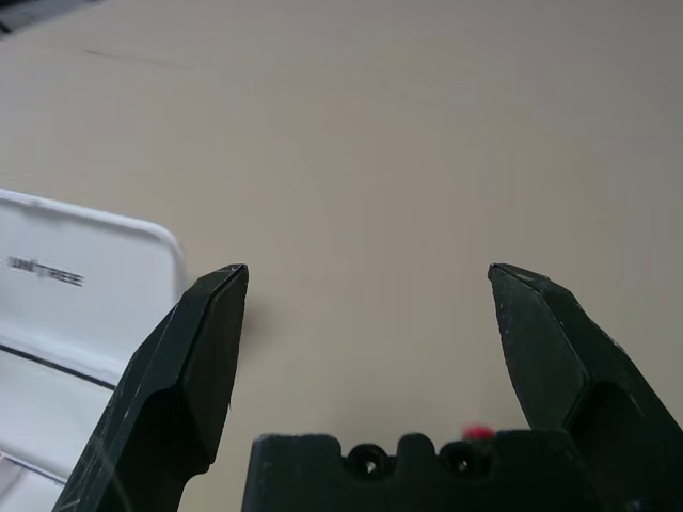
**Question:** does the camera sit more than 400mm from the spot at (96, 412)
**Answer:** No.

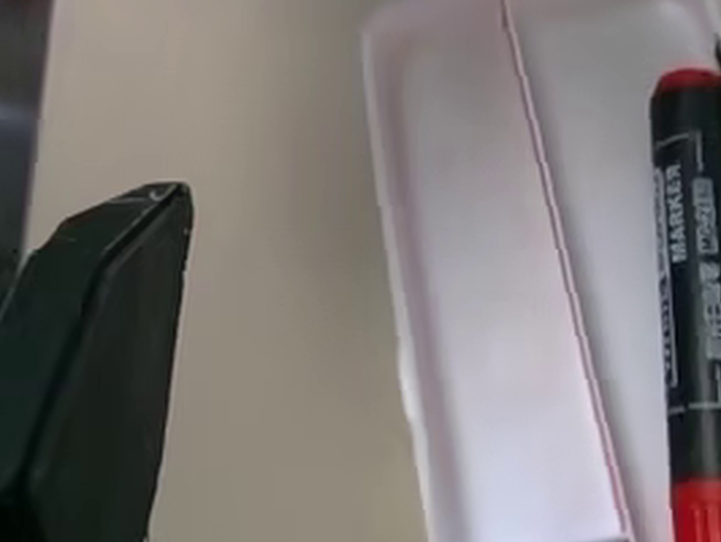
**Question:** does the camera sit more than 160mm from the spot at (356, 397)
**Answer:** Yes.

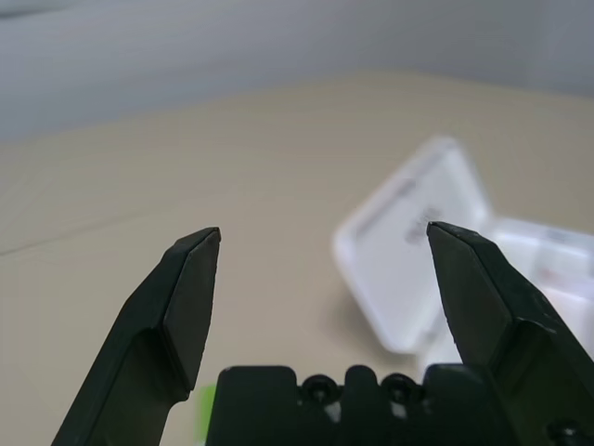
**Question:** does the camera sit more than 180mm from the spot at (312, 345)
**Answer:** Yes.

